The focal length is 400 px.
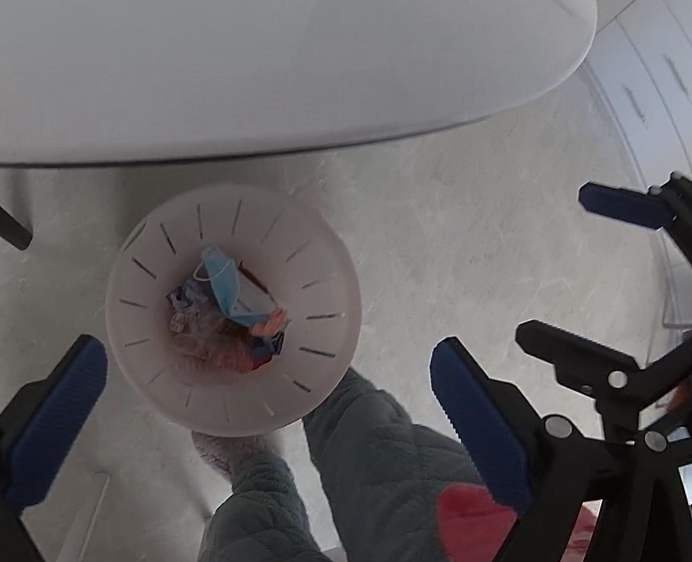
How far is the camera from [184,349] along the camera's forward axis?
1.802 feet

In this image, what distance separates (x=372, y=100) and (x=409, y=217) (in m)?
0.89

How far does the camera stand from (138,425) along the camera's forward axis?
780 millimetres

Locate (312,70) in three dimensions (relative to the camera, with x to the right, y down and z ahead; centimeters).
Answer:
(-1.4, -10.7, 18.6)

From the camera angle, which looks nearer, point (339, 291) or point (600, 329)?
point (339, 291)

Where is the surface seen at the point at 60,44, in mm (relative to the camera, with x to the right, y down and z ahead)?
(-141, -119, 140)

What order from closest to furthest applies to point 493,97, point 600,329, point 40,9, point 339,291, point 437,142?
point 40,9 → point 493,97 → point 339,291 → point 437,142 → point 600,329

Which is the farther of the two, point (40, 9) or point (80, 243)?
point (80, 243)

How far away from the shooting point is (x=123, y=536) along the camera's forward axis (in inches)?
28.71

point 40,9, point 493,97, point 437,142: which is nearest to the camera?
point 40,9

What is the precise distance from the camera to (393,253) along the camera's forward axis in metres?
1.04

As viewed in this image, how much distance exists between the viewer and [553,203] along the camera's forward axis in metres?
1.29

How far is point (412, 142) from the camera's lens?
1.11 metres

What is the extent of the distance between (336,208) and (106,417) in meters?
0.75

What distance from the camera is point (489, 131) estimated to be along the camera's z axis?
1229 mm

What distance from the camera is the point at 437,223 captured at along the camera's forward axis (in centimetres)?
110.2

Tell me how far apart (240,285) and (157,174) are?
0.51 metres

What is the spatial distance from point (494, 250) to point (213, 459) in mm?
947

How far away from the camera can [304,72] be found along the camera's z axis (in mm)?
184

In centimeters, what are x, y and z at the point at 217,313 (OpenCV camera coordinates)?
(-18.6, 4.9, 56.8)

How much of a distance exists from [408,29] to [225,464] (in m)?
0.85

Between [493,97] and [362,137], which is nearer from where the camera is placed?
[362,137]

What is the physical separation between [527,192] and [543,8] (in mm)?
1054
